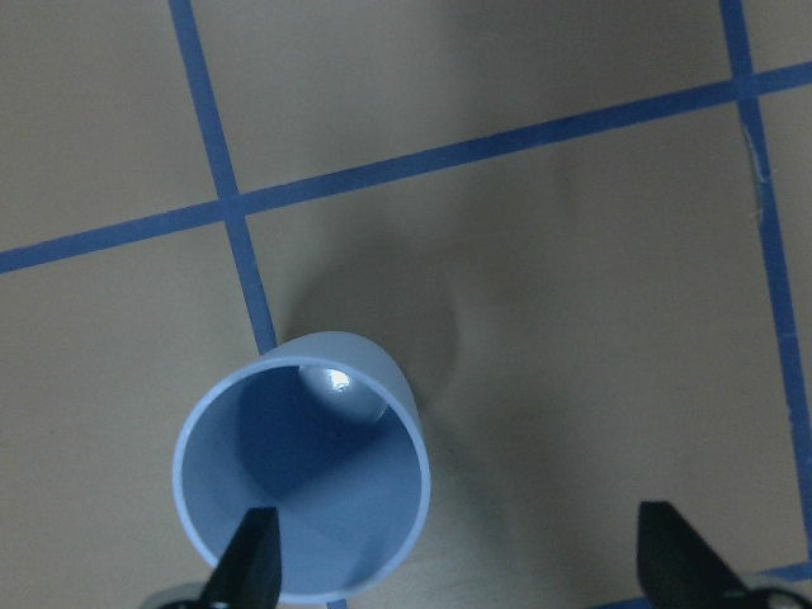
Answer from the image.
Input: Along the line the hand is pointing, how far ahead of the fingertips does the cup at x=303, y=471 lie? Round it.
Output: 8 centimeters in the pointing direction.
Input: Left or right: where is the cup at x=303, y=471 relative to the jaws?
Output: I'm going with left.
